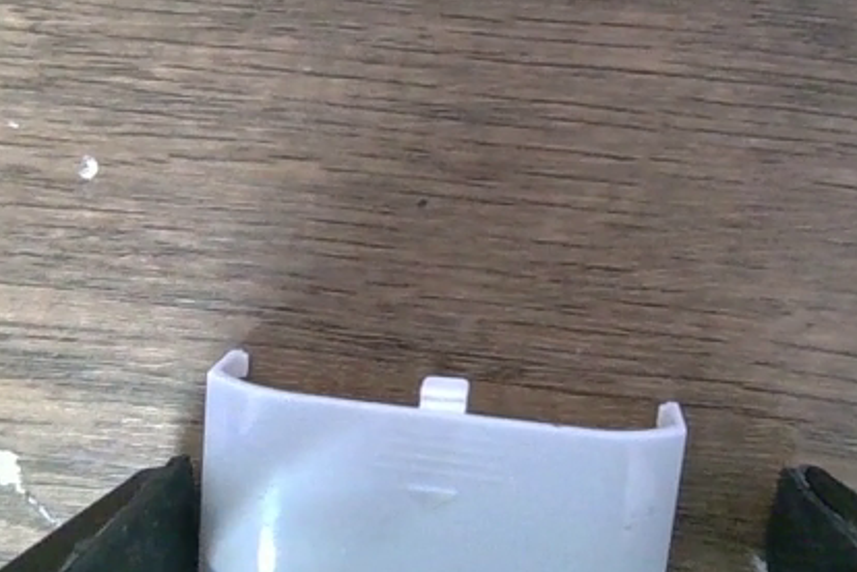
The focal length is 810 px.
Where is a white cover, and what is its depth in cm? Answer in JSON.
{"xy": [439, 562], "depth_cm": 8.8}
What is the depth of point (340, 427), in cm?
8.6
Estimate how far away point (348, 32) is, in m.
0.092
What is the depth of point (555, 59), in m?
0.091
